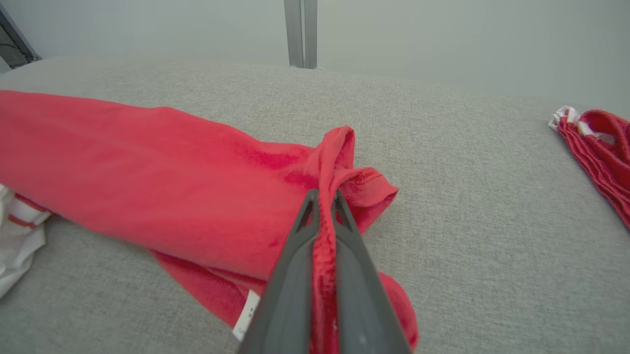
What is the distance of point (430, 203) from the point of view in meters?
0.184

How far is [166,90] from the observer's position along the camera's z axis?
11.68 inches

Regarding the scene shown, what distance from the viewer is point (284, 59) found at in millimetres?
655

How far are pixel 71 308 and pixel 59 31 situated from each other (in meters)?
1.050

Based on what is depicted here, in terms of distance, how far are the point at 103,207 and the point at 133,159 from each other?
0.127 ft

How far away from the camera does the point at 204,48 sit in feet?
2.227

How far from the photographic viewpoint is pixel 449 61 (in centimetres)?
56.8

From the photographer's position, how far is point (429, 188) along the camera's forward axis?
193mm

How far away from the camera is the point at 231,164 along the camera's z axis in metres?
0.178

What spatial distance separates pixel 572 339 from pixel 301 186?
17.9 centimetres

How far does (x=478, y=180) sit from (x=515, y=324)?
108mm

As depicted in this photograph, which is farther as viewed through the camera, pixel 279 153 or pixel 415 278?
pixel 279 153

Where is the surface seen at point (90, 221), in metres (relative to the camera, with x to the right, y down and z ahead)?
(-0.139, 0.028, 0.146)

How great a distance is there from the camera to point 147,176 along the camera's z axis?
16.2 centimetres

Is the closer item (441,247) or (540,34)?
(441,247)

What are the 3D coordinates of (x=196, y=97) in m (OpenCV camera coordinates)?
(-0.139, -0.093, 0.284)

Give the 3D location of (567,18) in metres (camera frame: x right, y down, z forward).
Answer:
(0.515, -0.319, 0.455)

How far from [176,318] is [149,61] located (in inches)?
15.64

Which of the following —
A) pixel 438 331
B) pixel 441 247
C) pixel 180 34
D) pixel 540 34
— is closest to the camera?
pixel 438 331

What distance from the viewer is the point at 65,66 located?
372 mm

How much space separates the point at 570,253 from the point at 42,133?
1.301 feet

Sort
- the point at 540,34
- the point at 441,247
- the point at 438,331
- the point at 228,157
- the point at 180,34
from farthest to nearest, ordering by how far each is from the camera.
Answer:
the point at 180,34 > the point at 540,34 > the point at 228,157 > the point at 441,247 > the point at 438,331
